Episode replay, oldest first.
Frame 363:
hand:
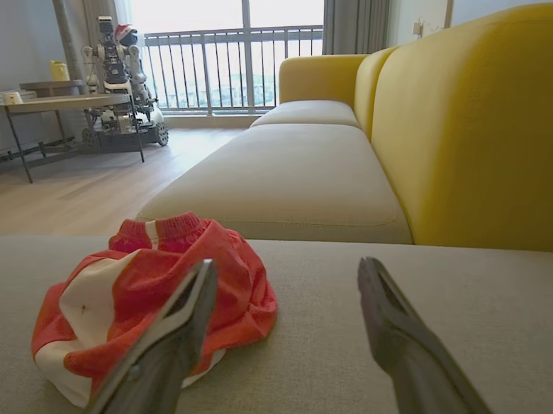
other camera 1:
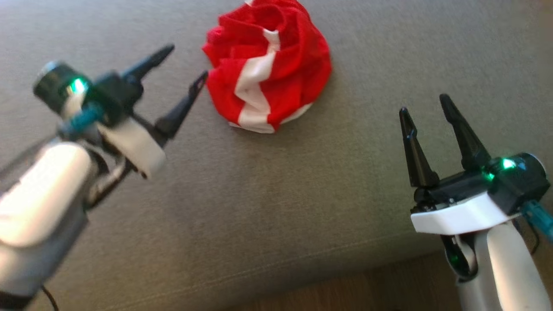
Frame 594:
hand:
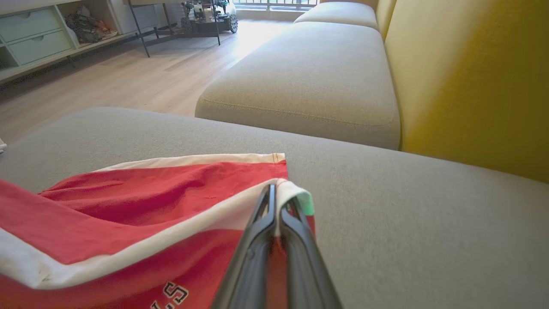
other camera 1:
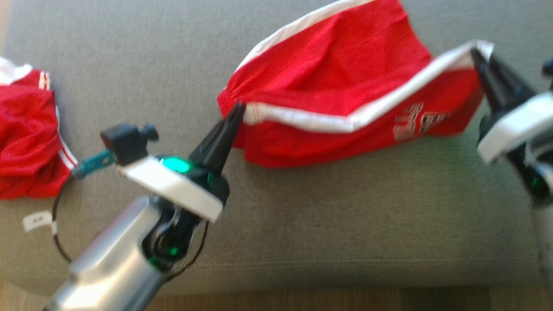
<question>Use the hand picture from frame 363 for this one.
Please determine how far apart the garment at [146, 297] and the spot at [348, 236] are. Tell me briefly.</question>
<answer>Best guess: 17.9 in.</answer>
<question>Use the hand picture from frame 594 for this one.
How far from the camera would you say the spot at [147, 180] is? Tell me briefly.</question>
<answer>Maybe 10.2 in.</answer>
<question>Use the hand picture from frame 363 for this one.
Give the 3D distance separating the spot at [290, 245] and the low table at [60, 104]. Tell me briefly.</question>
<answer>Around 87.6 in, point to point.</answer>
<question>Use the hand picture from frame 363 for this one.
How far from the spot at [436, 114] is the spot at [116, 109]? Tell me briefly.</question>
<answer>My estimate is 120.6 in.</answer>
